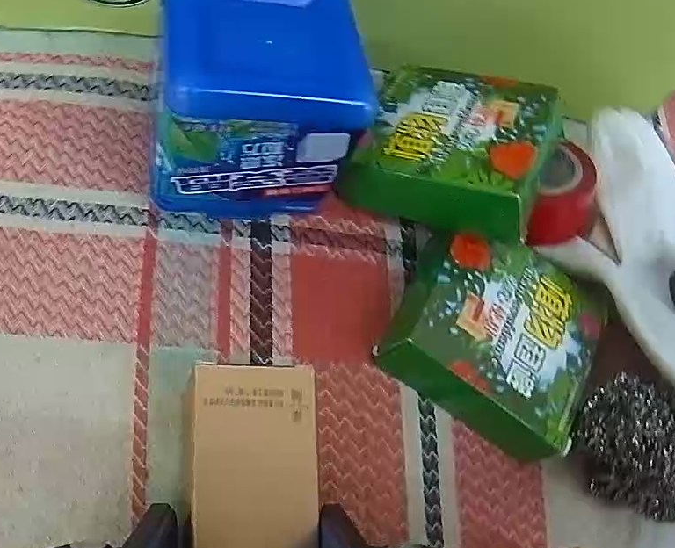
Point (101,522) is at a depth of 14.6 cm.
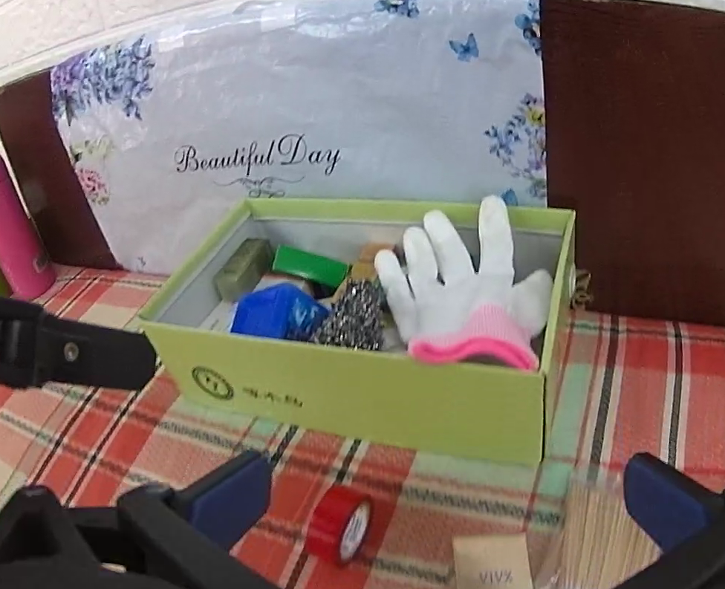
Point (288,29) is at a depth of 36.6 cm.
